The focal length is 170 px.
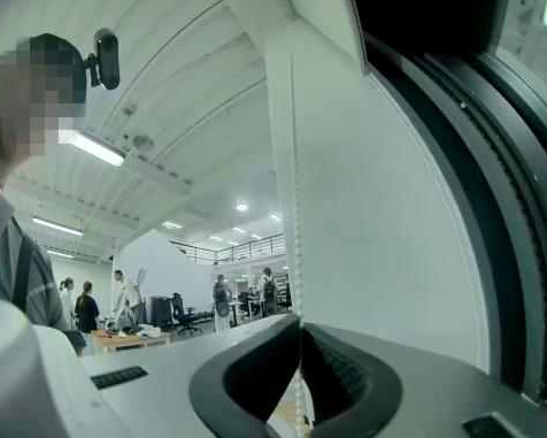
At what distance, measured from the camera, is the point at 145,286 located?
3.519 m

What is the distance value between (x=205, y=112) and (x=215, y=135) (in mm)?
291

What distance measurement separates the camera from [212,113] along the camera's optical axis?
1489 mm

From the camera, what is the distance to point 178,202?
2508mm

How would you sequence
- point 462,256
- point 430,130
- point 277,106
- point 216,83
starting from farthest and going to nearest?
point 216,83
point 277,106
point 430,130
point 462,256

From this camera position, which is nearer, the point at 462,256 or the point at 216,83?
the point at 462,256

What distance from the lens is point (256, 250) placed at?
442.2 centimetres

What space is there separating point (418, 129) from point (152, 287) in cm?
495.8

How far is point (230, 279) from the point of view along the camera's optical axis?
4508mm

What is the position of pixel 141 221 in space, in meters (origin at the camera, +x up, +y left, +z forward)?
(0.000, 2.556, 3.036)

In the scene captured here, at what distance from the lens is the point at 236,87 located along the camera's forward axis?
1.292 meters

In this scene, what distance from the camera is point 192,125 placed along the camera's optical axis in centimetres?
158.0

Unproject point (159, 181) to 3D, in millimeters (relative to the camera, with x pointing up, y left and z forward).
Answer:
(495, 1460, 2057)

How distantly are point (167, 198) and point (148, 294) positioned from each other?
8.472 ft

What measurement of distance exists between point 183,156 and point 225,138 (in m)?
0.587

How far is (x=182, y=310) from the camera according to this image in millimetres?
3783

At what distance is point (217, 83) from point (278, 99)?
1.284 metres

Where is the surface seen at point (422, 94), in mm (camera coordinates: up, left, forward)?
(199, -215, 176)

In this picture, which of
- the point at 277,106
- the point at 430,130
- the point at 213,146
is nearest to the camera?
the point at 430,130

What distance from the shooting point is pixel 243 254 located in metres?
4.539

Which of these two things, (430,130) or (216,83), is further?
(216,83)

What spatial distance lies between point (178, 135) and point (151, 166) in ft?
2.073
